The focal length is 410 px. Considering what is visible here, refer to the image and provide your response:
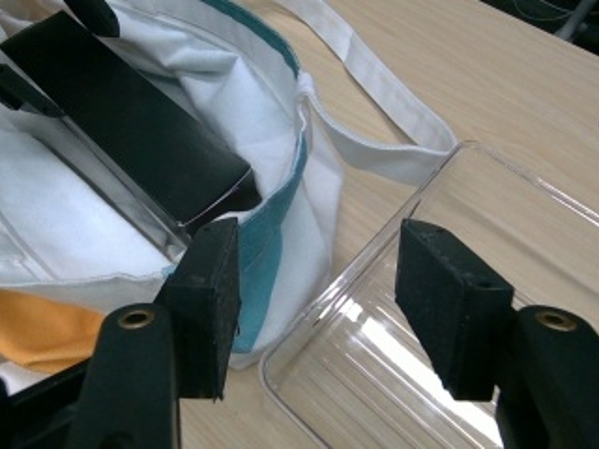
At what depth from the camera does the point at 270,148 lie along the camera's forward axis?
0.23 m

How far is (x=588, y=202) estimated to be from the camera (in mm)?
294

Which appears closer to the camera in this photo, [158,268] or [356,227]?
[158,268]

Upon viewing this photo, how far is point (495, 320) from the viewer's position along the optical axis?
0.241 feet

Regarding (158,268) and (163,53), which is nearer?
(158,268)

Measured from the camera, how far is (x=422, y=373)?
0.724 ft

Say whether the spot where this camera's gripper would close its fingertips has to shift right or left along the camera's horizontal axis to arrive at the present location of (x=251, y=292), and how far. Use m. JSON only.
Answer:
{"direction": "left", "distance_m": 0.025}

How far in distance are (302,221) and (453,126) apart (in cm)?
18.8

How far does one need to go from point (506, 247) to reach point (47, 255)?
27.2cm

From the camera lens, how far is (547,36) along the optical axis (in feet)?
1.30

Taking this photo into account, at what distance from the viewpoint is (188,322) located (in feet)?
0.24

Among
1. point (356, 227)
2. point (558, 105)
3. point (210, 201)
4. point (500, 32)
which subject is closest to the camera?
point (210, 201)

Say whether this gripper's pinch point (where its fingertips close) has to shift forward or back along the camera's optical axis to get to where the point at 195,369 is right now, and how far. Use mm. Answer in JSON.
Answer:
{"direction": "back", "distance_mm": 38}

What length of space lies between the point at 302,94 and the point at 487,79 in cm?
24.3

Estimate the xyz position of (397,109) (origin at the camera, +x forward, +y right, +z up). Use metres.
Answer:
(0.310, 0.074, 0.087)

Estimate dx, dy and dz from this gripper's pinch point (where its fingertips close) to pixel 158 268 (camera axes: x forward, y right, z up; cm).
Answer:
(8.9, -7.5, -1.6)

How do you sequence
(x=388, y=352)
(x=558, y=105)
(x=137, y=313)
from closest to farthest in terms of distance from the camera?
(x=137, y=313)
(x=388, y=352)
(x=558, y=105)

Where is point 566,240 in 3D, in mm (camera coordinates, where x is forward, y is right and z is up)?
(276, 177, -11)

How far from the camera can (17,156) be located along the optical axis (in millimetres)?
243

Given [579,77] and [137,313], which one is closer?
[137,313]

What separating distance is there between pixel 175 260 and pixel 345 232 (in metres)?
0.11

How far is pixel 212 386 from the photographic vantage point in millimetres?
75

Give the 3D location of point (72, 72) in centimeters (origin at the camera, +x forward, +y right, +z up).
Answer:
(23.8, -13.7, 9.2)

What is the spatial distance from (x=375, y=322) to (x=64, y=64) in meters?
0.24

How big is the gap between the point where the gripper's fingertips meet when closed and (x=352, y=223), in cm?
15.9

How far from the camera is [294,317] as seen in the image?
184mm

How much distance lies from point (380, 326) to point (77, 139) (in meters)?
0.24
